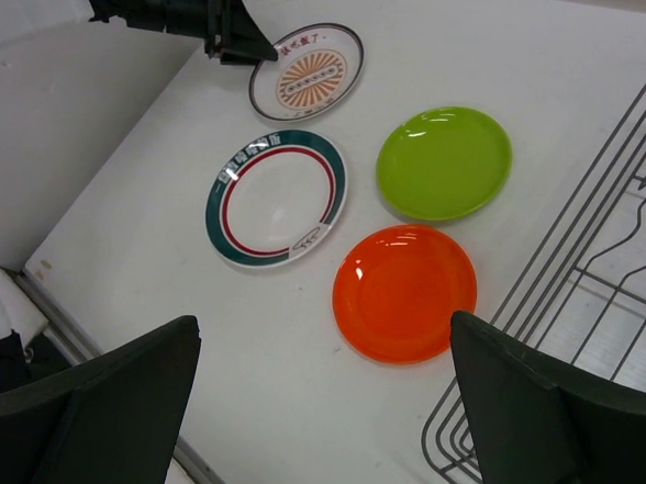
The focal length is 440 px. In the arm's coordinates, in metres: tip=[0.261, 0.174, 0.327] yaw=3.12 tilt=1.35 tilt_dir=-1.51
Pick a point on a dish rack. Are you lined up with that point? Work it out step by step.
Dish rack: at (597, 301)
Where the gripper would land if lowered vertically: (439, 422)
Gap right in the image ≈ 0.156 m
Gap up in the image ≈ 0.097 m
Image right, in the arm's axes = (cos(yaw), sin(yaw)) = (cos(3.12), sin(3.12)) = (-1.000, 0.022)
Image up, in the arm's axes = (-sin(yaw), cos(yaw)) = (-0.022, -1.000)
Move = gap right × image right + gap up × image up = 0.156 × (-1.000, 0.022) + 0.097 × (-0.022, -1.000) = (-0.158, -0.094) m
New position = tip + move = (0.261, 0.174) + (-0.158, -0.094) = (0.103, 0.080) m
Distance to move = √((-0.158)² + (-0.094)²) = 0.184 m
Lined up (within 0.02 m)? 0.184 ≥ 0.02, so no
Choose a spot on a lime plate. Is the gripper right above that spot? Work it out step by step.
Lime plate: at (443, 165)
Where the gripper would land if lowered vertically: (439, 422)
Gap right in the image ≈ 0.037 m
Gap up in the image ≈ 0.277 m
Image right, in the arm's axes = (cos(yaw), sin(yaw)) = (cos(3.12), sin(3.12)) = (-1.000, 0.022)
Image up, in the arm's axes = (-sin(yaw), cos(yaw)) = (-0.022, -1.000)
Move = gap right × image right + gap up × image up = 0.037 × (-1.000, 0.022) + 0.277 × (-0.022, -1.000) = (-0.043, -0.276) m
New position = tip + move = (0.261, 0.174) + (-0.043, -0.276) = (0.218, -0.102) m
Distance to move = √((-0.043)² + (-0.276)²) = 0.279 m
Lined up (within 0.02 m)? 0.279 ≥ 0.02, so no
